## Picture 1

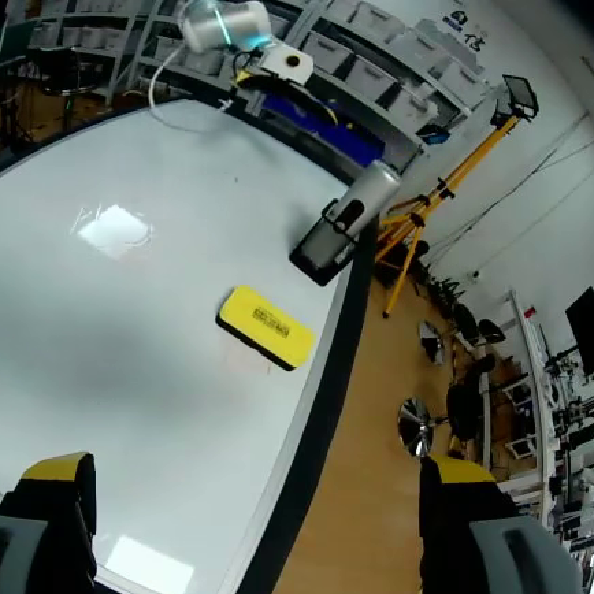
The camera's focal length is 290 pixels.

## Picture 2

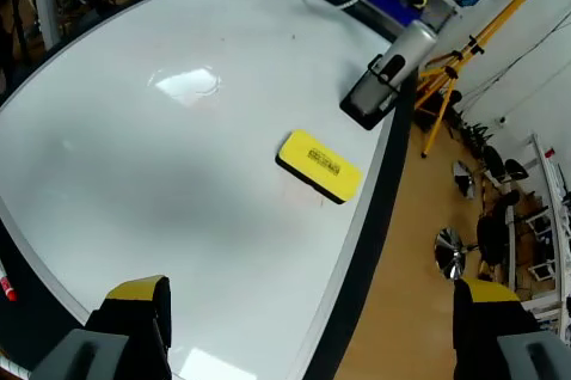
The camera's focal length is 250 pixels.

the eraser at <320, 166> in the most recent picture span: 11.5 centimeters
